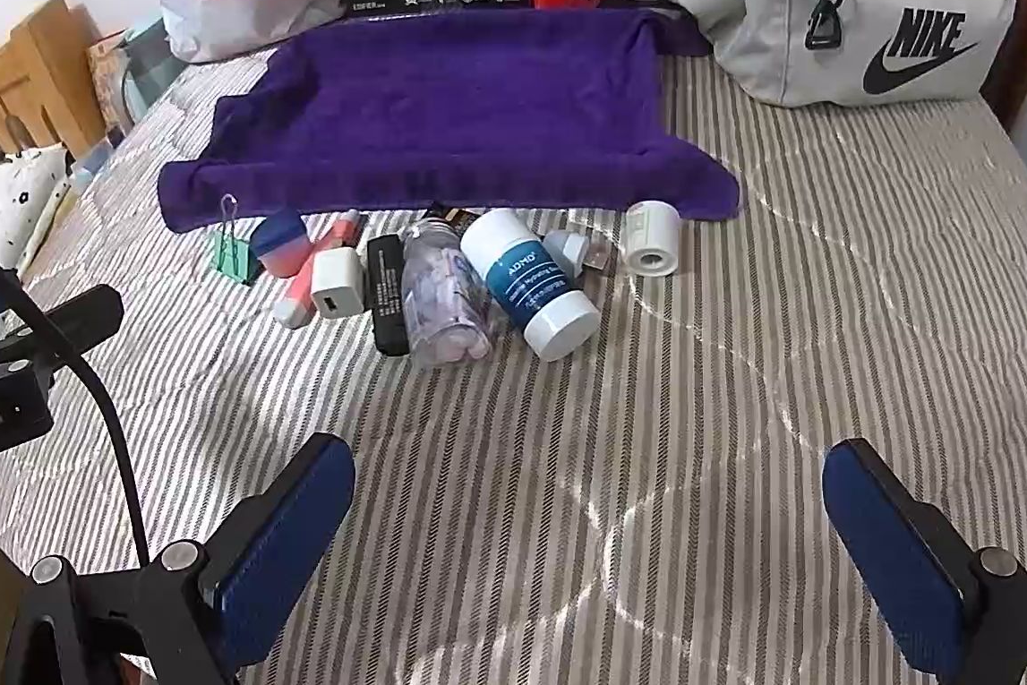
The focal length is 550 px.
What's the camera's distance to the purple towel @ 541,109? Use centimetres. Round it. 39 cm.
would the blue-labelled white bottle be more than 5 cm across No.
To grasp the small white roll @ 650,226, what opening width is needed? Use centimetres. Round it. 3 cm.
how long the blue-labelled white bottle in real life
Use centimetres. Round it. 8 cm.
